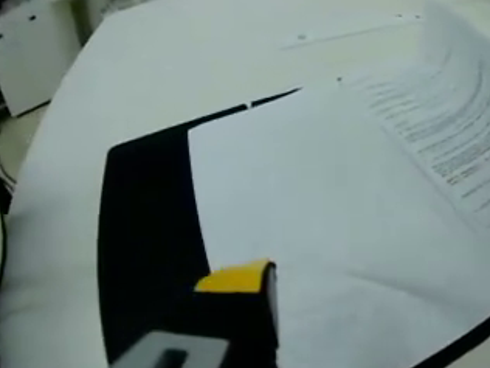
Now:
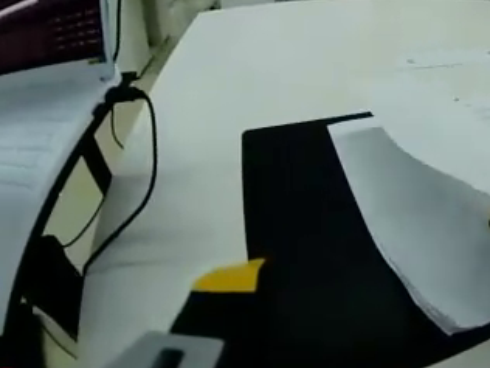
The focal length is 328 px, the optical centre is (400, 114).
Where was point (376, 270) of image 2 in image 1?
hidden
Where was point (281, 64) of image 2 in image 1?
[164, 59]
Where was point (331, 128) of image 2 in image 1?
[191, 130]
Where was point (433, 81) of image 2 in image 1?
[323, 56]
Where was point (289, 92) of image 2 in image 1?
[161, 92]
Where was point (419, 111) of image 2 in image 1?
[294, 95]
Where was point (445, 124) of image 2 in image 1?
[323, 110]
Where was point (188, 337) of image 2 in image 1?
on the gripper
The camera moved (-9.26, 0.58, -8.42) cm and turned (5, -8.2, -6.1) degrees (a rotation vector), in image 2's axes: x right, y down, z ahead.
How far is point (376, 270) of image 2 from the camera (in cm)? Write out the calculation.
Same point in image 1: hidden, so can't triangulate
Estimated depth ≈ 24.4 cm
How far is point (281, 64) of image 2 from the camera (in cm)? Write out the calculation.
Same point in image 1: (164, 59)
Lens distortion: too large to triangulate
Estimated depth ≈ 57.0 cm
